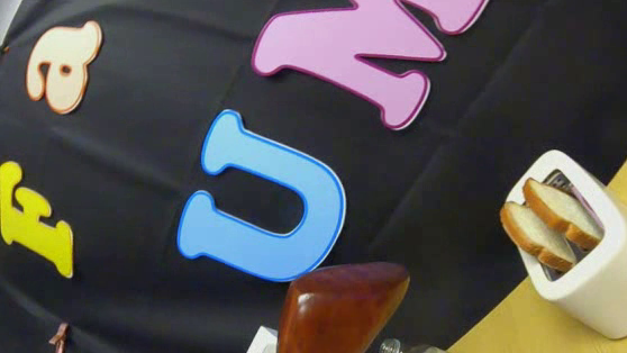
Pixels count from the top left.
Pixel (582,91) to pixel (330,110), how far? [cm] 45.1 cm.
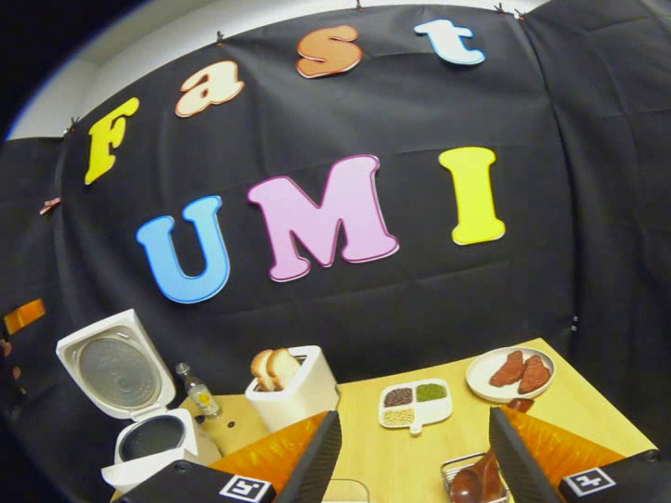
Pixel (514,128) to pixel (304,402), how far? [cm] 99.4 cm.
